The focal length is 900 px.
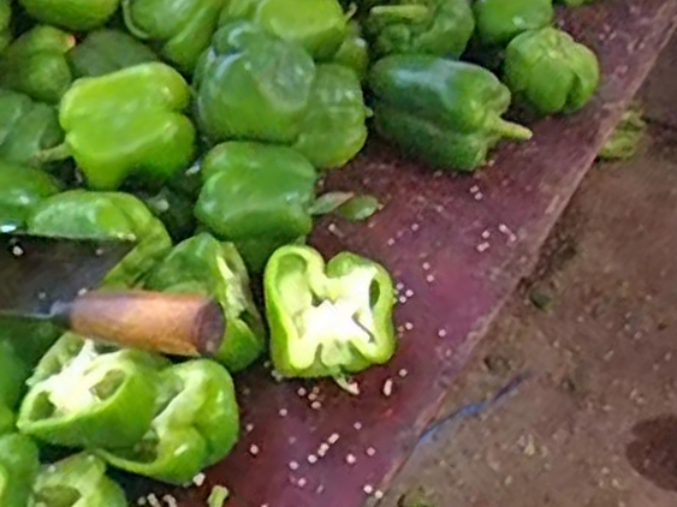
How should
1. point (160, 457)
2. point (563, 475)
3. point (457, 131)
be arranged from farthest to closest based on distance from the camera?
point (563, 475) → point (457, 131) → point (160, 457)

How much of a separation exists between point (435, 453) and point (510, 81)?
394 mm

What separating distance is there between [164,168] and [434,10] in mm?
284

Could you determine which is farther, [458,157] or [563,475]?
[563,475]

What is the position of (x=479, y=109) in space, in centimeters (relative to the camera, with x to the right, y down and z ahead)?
(11.7, -11.9, 74.0)

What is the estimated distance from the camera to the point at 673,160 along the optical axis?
1.25 meters

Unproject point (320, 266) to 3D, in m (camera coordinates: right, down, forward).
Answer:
(-0.012, 0.009, 0.631)

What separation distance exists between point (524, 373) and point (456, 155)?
0.34 m

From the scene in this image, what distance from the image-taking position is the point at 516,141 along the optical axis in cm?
76.9

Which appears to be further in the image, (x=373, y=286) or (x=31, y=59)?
(x=31, y=59)

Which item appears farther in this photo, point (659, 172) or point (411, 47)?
point (659, 172)

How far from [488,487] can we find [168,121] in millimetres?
494

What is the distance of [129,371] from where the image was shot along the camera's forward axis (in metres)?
0.51

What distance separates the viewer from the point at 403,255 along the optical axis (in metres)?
0.71

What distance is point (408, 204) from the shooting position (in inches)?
29.52

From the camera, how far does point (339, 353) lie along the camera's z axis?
607 mm

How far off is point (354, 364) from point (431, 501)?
13.80 inches

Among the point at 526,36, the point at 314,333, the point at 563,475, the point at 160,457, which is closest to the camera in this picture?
the point at 160,457

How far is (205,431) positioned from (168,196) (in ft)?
0.77

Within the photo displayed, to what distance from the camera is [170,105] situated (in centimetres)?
66.9

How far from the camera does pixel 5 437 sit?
526mm

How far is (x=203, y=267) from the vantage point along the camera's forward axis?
607 millimetres

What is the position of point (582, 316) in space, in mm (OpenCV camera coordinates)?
(286, 74, 1047)
